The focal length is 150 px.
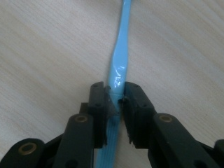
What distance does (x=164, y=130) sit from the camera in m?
0.063

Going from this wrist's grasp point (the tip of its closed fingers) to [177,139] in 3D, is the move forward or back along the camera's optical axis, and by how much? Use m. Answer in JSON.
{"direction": "back", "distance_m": 0.055}

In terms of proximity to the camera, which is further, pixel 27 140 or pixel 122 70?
pixel 122 70

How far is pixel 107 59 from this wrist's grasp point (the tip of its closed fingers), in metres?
0.027

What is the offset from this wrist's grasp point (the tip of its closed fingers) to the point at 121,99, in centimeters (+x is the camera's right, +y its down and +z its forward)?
(0.7, 0.4, -1.5)

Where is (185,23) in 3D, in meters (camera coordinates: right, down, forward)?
(0.060, -0.049, 0.128)

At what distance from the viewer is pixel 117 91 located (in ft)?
0.318

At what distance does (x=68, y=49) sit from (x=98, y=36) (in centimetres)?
2.5

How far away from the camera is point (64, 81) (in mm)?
116

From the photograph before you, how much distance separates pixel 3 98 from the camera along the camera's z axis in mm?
110

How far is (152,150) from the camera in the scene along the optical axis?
71 mm

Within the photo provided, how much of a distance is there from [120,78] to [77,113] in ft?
0.152

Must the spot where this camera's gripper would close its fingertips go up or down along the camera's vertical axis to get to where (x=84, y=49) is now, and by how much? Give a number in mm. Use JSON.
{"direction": "up", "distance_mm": 33}

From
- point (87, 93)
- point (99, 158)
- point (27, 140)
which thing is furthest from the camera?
point (87, 93)

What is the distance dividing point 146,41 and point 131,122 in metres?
0.072

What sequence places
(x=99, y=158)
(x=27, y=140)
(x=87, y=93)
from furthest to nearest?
(x=87, y=93) > (x=99, y=158) > (x=27, y=140)

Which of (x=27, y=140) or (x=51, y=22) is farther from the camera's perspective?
(x=51, y=22)

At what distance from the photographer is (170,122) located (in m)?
0.068

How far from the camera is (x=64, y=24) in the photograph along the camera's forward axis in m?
0.115

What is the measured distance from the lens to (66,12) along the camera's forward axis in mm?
115

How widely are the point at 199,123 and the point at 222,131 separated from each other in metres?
0.021

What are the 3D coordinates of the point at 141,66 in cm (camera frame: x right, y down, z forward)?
(2.3, -1.4, 12.3)

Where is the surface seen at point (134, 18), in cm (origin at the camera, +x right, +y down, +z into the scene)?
(1.7, -5.2, 12.2)

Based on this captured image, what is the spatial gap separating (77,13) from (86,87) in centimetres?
5.8

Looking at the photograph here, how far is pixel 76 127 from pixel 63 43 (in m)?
0.075

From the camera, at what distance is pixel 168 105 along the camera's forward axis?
0.127 meters
